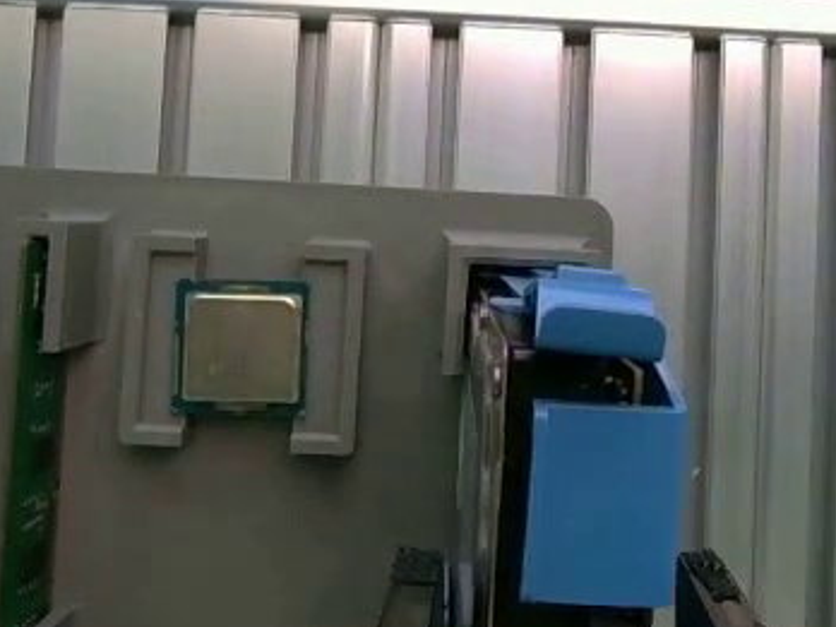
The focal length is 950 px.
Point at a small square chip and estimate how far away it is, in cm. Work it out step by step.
Pixel: (239, 330)
Edges: (238, 413), (241, 283)
Span in pixels = sqrt((241 - 238)^2 + (413 - 283)^2) = 130 px
Real span: about 3.5 cm
Depth = focal length * real span / span in pixels = 950 * 3.5 / 130 = 25.6 cm
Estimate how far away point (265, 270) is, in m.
0.268
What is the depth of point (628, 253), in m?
0.284
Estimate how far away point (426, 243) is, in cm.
27.4
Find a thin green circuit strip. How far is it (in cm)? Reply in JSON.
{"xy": [25, 594], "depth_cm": 25.2}
